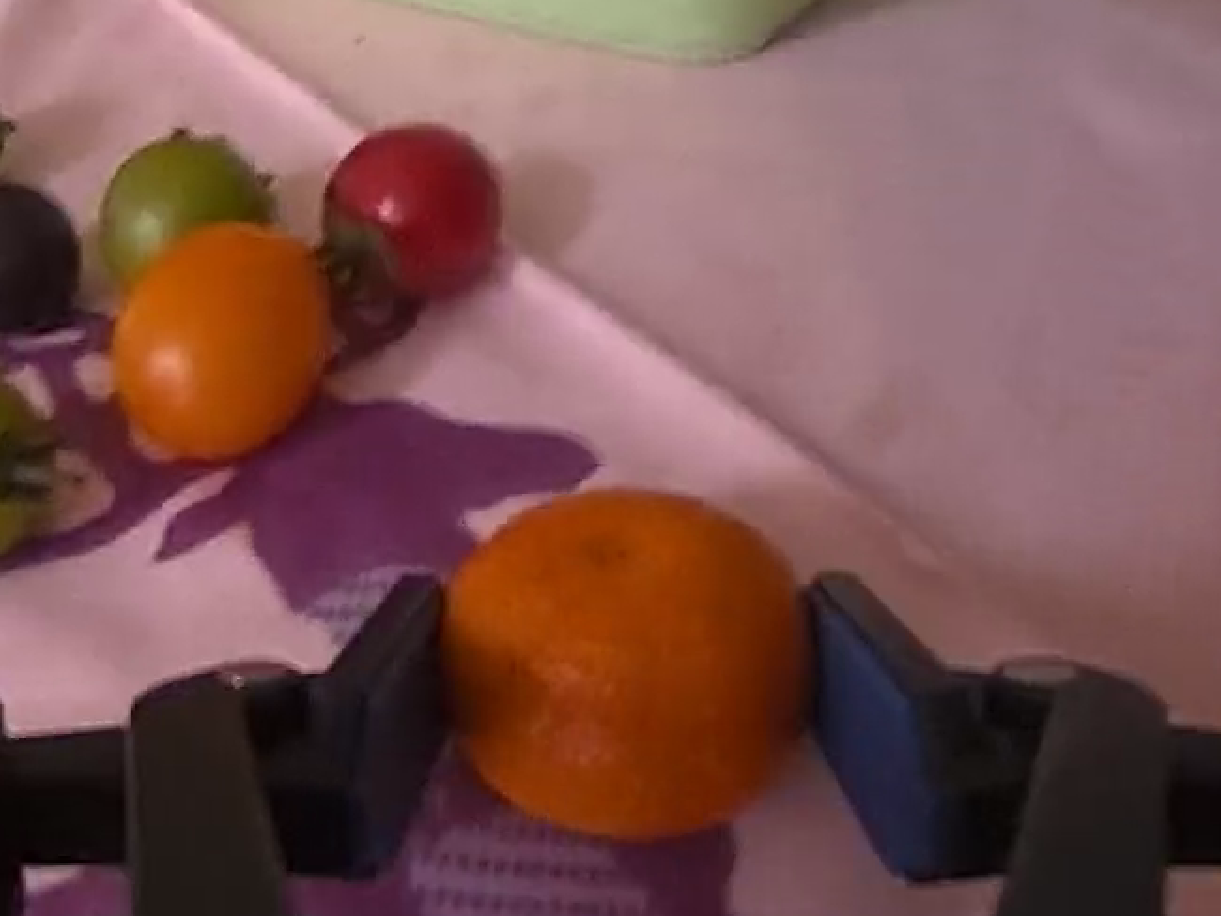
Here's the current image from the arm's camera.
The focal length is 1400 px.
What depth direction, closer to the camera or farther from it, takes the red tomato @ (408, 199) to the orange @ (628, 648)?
Closer
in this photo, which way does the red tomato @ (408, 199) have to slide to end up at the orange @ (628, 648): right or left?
Right
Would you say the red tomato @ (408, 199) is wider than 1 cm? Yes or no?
Yes
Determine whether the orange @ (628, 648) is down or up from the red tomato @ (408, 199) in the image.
Down
